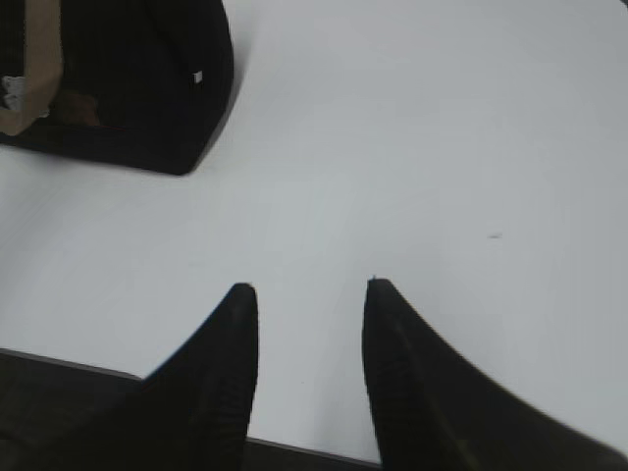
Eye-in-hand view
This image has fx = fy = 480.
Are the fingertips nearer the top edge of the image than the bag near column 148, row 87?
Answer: no
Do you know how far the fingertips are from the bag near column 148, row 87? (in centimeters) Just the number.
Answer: 30.3
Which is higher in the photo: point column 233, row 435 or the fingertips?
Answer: the fingertips
